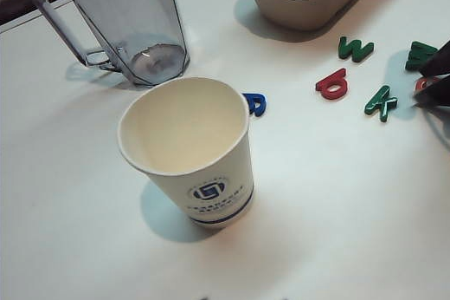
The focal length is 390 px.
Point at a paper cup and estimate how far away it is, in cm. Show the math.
Pixel: (183, 133)
Endpoints: (145, 93), (253, 190)
Apparent size = sqrt((253 - 145)^2 + (190 - 93)^2) = 145 px
True size ≈ 9.2 cm
Depth = focal length * true size / apparent size = 390 * 9.2 / 145 = 24.7 cm
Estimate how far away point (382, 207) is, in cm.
27.0
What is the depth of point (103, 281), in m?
0.263
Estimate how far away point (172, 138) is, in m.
0.260
